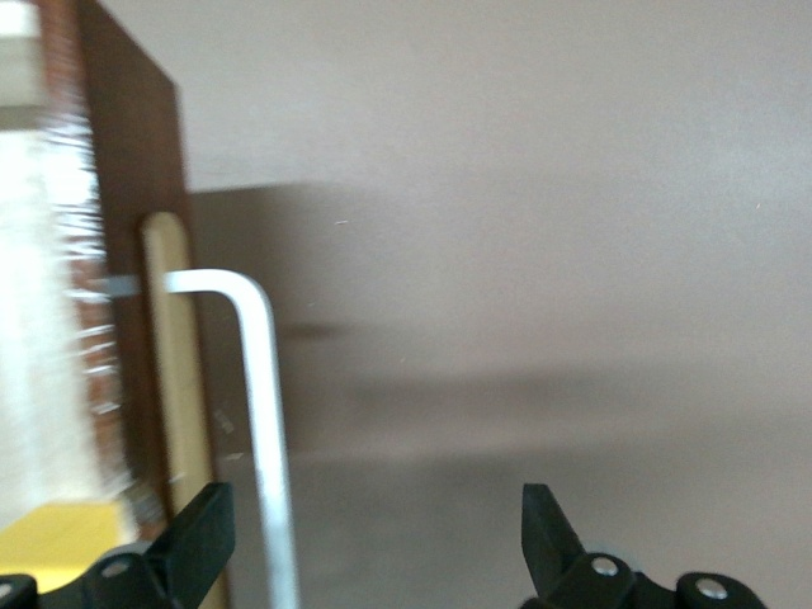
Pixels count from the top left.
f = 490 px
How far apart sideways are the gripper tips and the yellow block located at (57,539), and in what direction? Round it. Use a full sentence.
The lateral shift required before the jaws line up with the yellow block located at (57,539) is 0.12 m to the left.

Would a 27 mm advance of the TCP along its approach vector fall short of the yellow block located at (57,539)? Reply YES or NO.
NO

